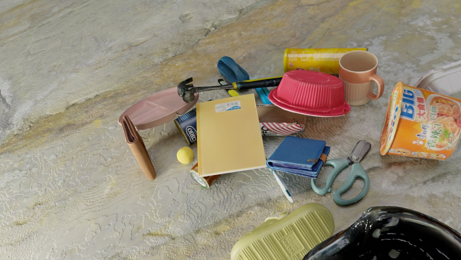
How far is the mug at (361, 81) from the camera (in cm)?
77.8
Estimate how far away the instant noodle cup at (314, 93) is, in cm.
76.8
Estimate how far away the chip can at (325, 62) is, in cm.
88.5
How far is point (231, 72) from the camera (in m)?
0.917
